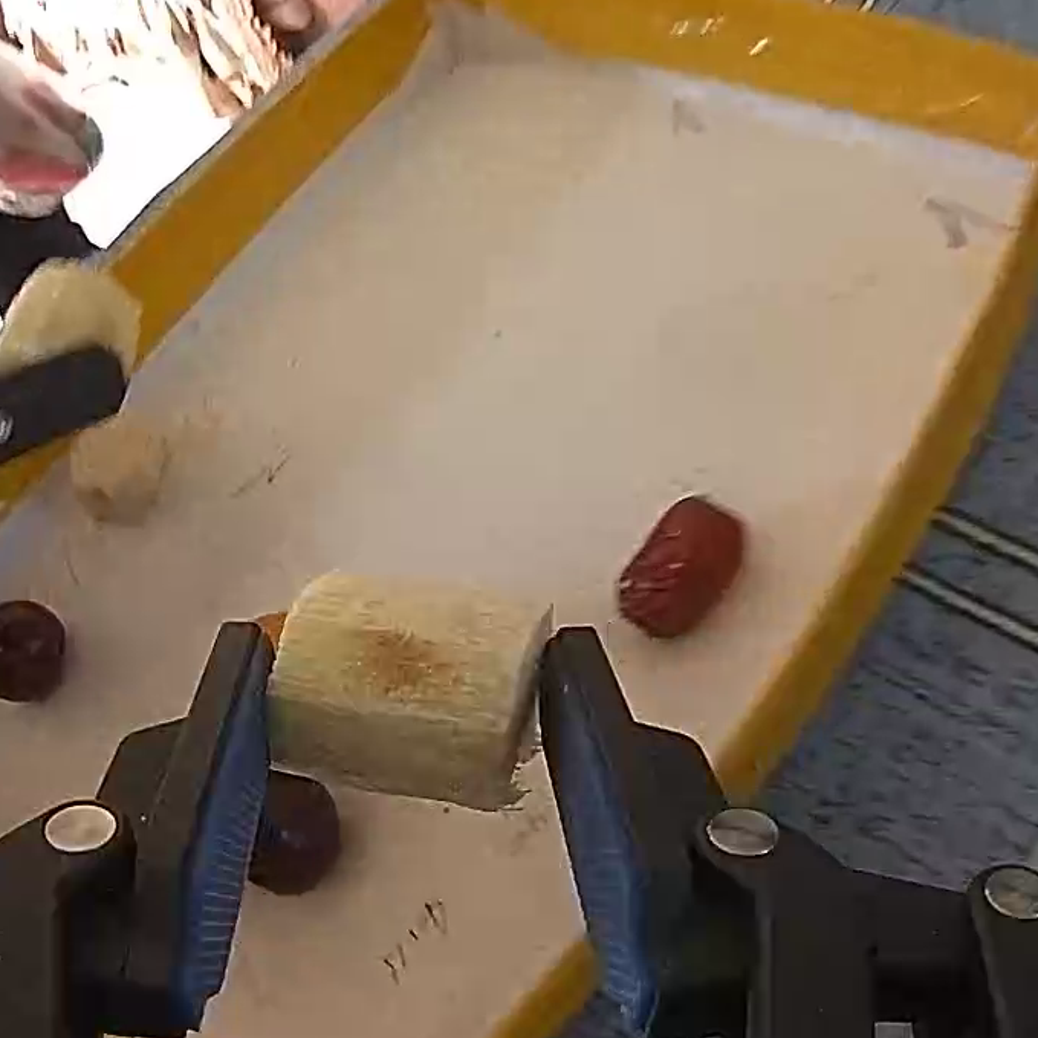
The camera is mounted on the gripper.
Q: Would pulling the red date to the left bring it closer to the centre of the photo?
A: yes
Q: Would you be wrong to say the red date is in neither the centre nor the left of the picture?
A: no
